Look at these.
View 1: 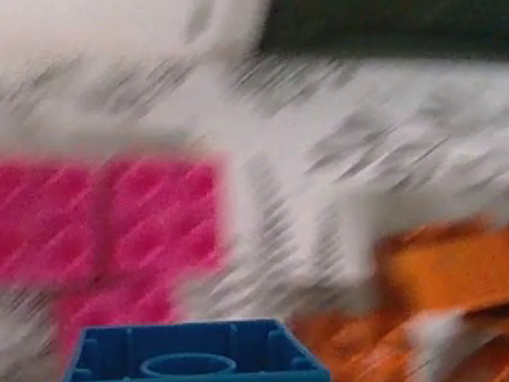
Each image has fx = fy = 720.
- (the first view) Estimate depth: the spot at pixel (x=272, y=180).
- about 22.3 centimeters
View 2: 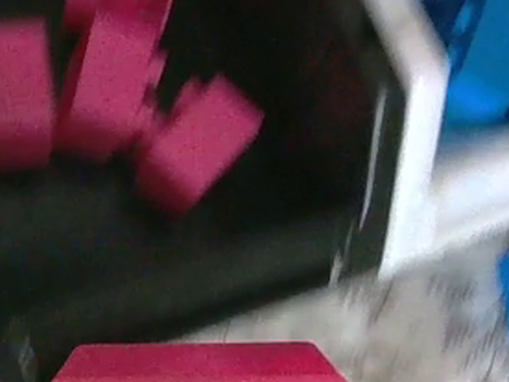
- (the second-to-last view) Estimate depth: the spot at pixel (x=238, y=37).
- about 18.8 centimeters
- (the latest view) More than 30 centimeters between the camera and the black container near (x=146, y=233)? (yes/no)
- no
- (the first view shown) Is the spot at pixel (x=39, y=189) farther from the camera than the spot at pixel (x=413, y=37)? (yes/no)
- no
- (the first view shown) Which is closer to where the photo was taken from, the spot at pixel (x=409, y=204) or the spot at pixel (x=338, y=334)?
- the spot at pixel (x=338, y=334)
